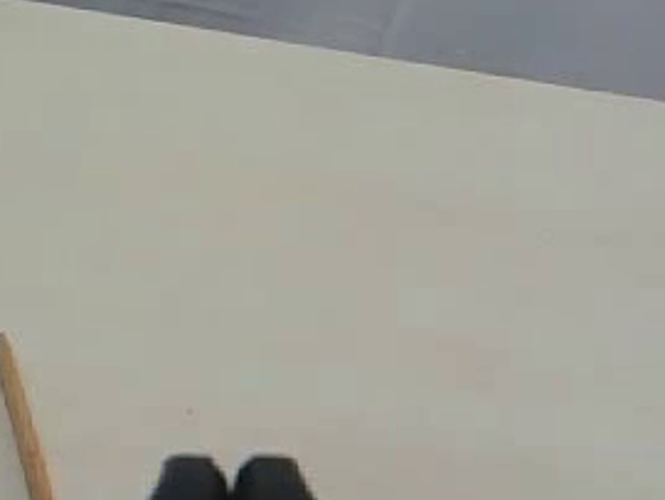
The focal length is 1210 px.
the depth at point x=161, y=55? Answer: 64.8 centimetres
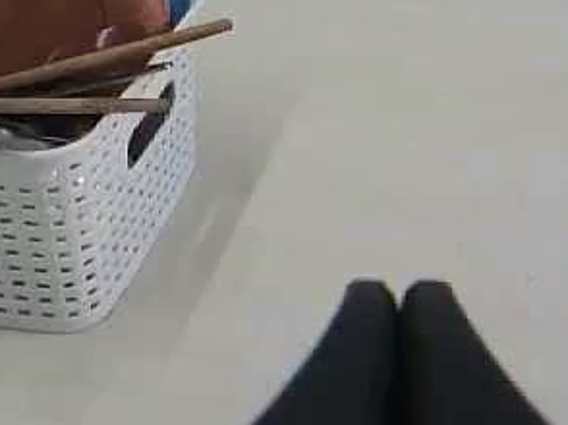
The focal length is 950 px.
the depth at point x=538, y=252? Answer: 42.3 centimetres
